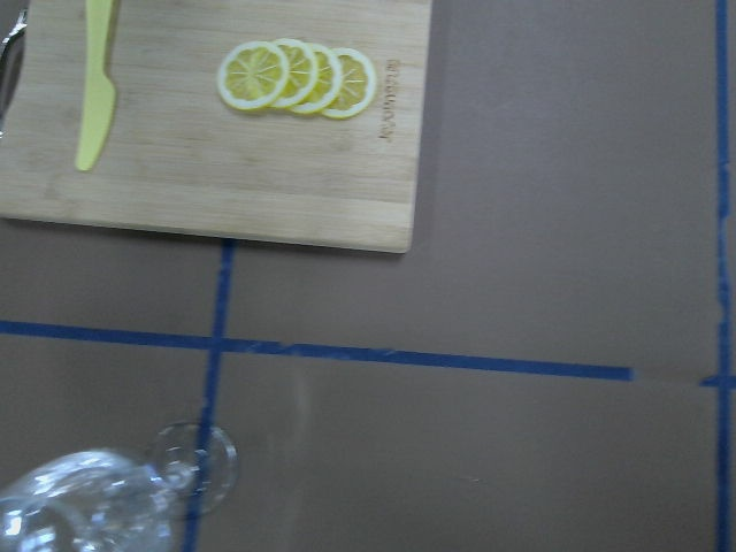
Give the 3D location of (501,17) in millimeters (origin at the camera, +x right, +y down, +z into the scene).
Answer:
(114, -221, 457)

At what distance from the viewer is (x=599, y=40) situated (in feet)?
1.49

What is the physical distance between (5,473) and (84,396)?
7.9 centimetres

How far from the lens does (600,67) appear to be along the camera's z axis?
1.480ft

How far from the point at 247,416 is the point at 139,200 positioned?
18.6 cm

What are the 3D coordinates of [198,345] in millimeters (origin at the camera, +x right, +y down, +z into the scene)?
(-132, 55, 411)

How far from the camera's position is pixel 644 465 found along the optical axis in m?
0.40

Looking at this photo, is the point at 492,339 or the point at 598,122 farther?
the point at 598,122

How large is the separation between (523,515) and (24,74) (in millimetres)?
519

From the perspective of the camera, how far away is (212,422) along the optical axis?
1.320 ft

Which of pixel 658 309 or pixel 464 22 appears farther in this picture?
pixel 464 22

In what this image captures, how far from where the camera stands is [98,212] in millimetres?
410

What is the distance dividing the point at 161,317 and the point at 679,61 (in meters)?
0.48

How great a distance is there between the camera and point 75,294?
415 mm

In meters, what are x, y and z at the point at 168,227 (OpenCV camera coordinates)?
(-0.155, -0.036, 0.410)

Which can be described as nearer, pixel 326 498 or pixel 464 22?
pixel 326 498

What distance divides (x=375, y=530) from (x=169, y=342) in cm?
21.0

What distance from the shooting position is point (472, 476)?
399 mm

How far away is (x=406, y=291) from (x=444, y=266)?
0.04m

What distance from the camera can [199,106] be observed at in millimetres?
424

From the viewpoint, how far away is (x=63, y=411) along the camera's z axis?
0.40m
